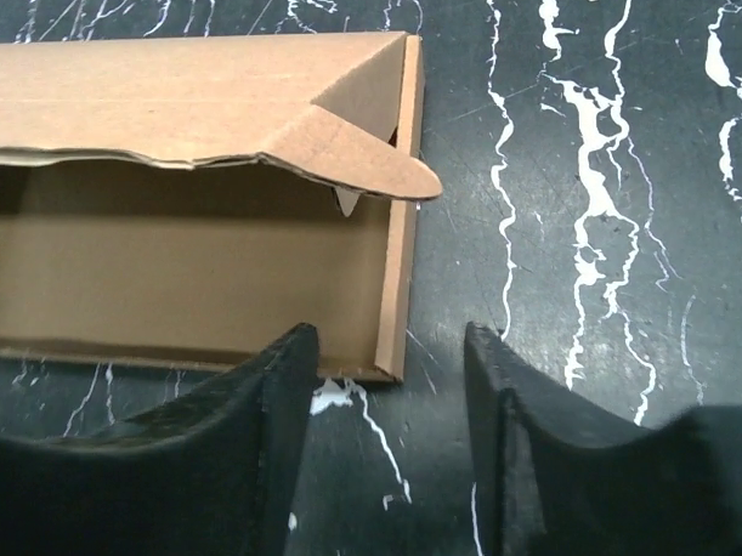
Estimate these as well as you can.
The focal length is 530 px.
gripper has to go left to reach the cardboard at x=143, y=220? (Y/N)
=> Y
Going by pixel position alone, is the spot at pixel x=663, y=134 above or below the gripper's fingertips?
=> above
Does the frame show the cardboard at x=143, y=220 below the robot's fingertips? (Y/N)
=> N
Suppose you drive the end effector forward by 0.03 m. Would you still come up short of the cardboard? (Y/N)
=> Y
